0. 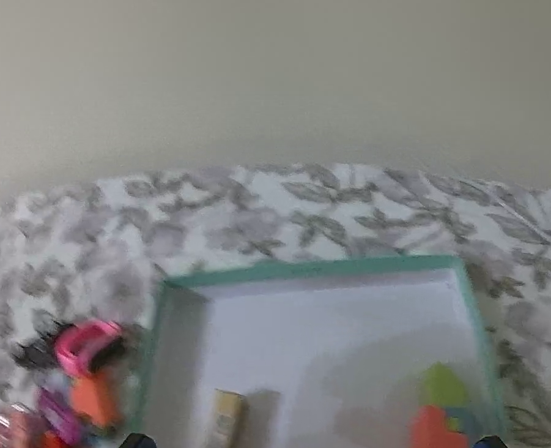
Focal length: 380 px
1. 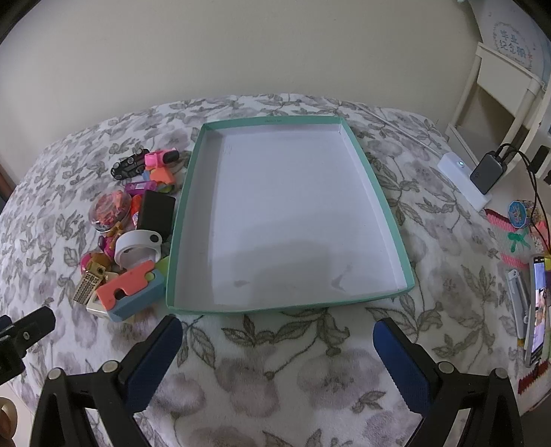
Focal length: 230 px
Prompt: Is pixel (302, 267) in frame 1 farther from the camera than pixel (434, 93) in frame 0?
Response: No

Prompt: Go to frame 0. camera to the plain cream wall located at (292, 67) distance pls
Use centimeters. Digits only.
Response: 37.7

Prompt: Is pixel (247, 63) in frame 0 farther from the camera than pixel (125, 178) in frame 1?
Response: Yes

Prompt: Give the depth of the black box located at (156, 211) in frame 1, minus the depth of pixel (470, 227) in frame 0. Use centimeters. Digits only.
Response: -8.4

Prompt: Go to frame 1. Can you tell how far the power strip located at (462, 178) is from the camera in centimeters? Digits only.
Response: 28.8

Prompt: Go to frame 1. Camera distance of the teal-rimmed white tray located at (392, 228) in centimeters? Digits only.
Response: 22.7

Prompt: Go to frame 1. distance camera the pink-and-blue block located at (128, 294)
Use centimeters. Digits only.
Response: 17.2

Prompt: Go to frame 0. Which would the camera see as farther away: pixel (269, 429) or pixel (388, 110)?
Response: pixel (388, 110)

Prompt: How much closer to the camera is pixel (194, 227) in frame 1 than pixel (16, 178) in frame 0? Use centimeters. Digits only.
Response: 30.0

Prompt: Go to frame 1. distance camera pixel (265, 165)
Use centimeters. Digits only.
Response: 31.3

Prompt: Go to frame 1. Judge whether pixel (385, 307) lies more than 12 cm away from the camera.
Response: Yes

